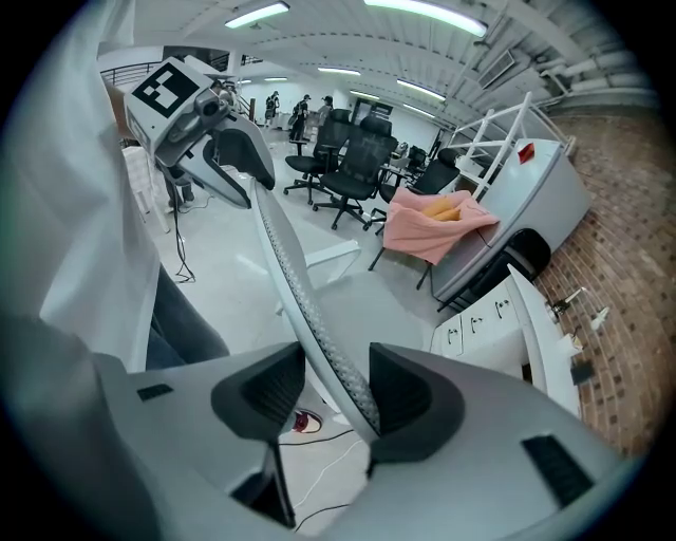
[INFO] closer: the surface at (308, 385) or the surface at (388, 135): The surface at (308, 385).
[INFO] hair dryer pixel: No hair dryer in this image.
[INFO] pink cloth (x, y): (434, 223)
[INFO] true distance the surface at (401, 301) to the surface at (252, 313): 113.0 cm.
